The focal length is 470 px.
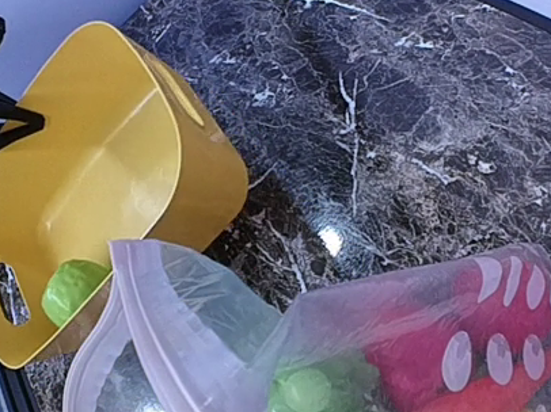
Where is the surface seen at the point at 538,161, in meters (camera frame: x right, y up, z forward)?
(0.228, 0.037, 0.360)

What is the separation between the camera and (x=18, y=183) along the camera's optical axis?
1.515 feet

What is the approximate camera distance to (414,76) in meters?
0.448

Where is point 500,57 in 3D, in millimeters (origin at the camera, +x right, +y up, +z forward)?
(227, 147, 414)

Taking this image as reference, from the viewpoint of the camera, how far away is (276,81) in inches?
20.81

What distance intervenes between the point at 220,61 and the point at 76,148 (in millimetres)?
222

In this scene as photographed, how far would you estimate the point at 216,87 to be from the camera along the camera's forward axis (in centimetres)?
56.8

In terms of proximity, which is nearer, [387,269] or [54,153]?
[387,269]

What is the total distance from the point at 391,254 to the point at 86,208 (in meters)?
0.331

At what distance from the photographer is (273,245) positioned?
0.441m

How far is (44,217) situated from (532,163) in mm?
519

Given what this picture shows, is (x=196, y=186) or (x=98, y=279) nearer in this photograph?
(x=196, y=186)

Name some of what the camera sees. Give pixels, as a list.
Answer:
- zipper (179, 365)
- food (430, 399)

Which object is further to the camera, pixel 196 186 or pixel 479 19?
pixel 479 19

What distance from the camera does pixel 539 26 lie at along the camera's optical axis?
0.409 metres

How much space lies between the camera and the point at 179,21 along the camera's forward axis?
674mm

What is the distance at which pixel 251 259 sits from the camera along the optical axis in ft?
1.458

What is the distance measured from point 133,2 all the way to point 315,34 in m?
0.424
